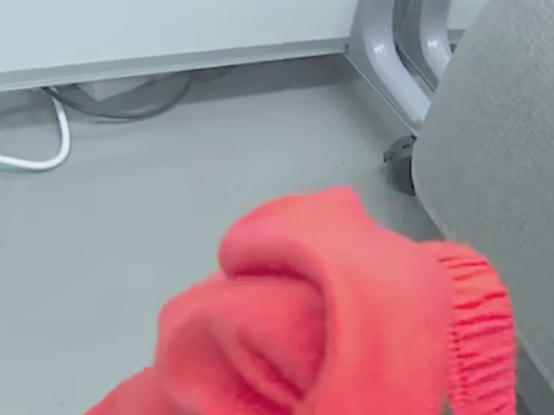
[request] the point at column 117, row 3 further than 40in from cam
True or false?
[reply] False
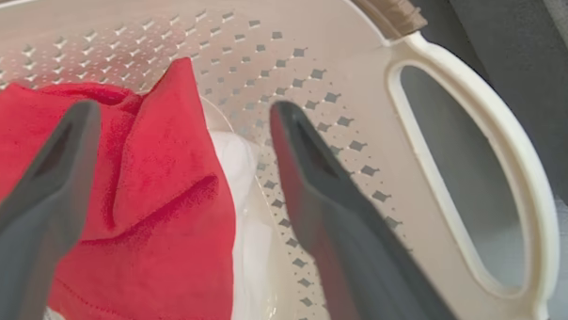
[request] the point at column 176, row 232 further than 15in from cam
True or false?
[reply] False
